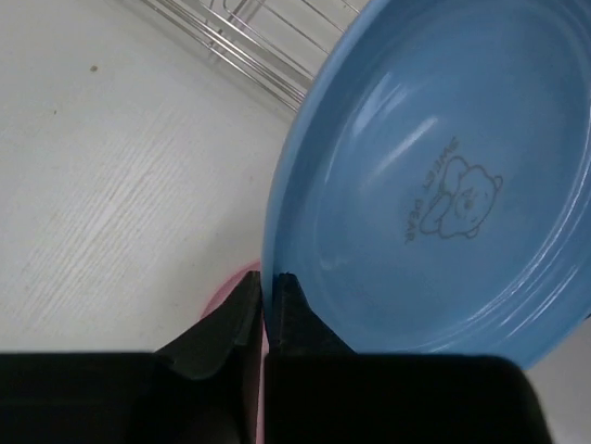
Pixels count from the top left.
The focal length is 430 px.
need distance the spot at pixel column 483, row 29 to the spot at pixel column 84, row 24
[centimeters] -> 38.4 centimeters
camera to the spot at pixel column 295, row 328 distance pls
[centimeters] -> 9.2 centimeters
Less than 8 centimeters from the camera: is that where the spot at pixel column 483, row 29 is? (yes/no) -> no
